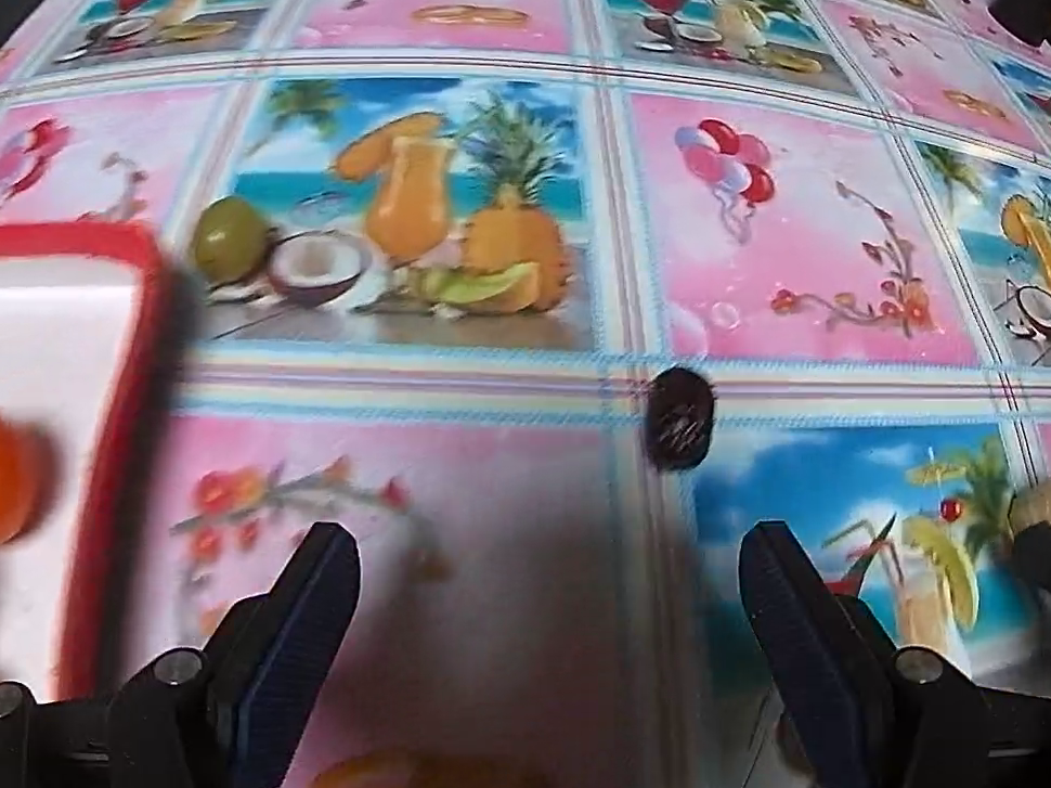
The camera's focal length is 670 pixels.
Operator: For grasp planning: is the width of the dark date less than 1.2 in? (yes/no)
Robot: yes
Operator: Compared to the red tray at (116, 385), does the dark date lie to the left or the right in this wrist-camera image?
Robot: right
